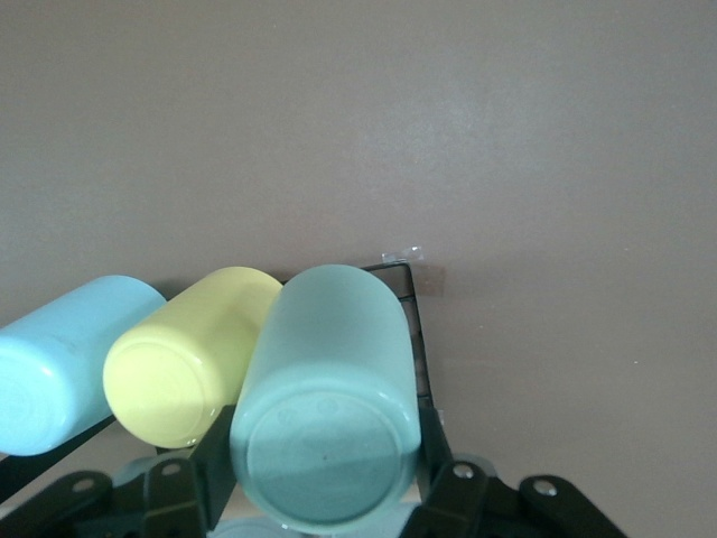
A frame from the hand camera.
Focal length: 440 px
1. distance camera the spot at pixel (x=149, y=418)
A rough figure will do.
0.19 m
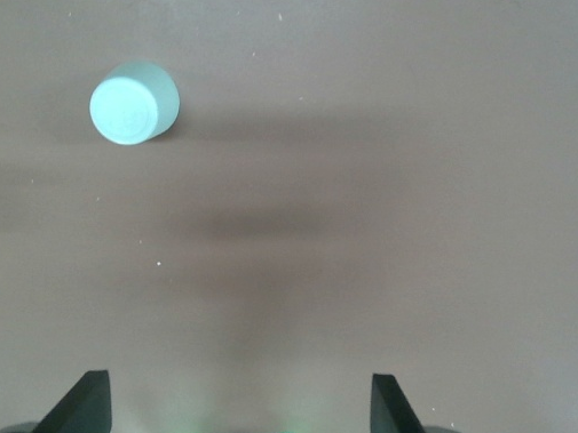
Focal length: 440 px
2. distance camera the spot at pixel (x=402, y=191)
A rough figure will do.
0.51 m
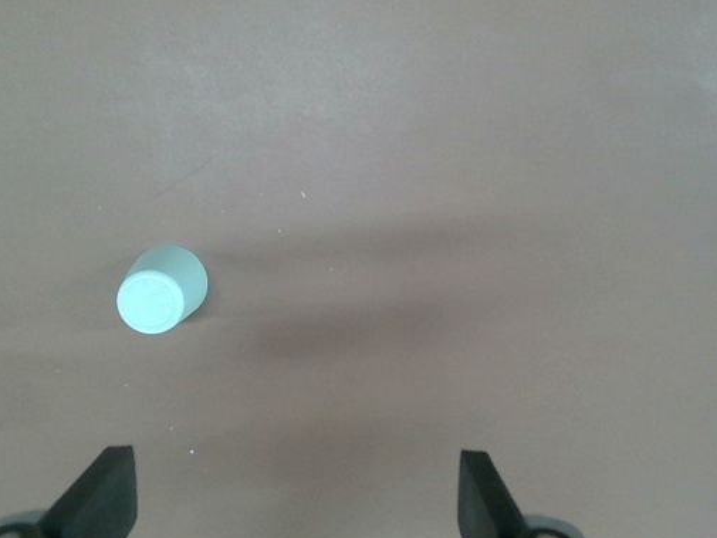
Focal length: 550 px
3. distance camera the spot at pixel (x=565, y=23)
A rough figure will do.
0.53 m
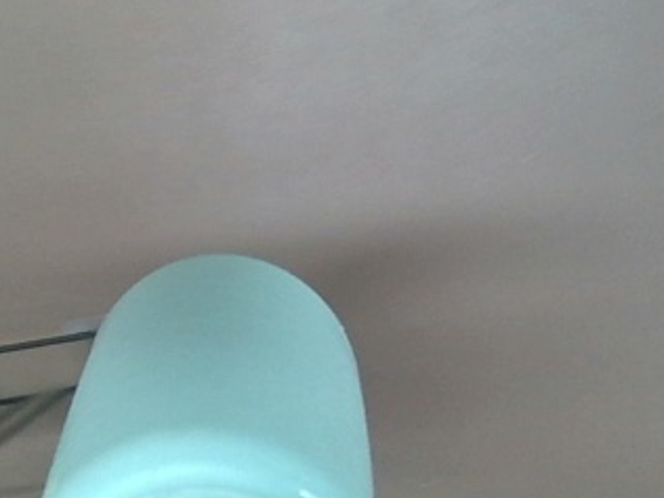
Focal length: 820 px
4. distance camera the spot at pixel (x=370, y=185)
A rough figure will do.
0.41 m
